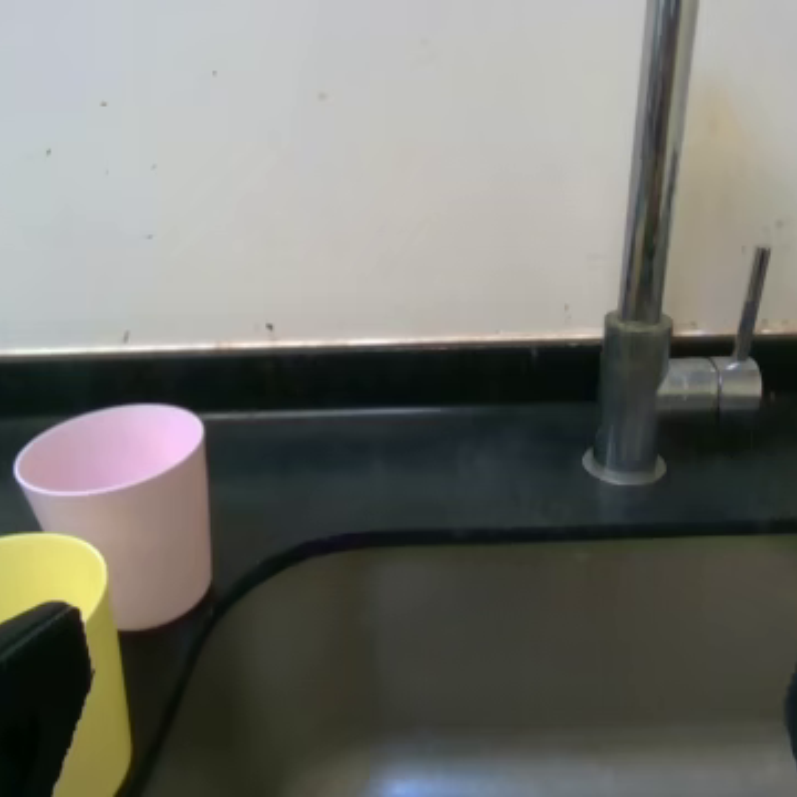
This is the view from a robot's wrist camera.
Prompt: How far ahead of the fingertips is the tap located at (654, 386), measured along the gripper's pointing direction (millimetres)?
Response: 241 millimetres

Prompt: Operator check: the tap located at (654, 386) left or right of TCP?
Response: right

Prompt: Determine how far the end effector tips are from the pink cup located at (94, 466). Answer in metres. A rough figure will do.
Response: 0.27 metres

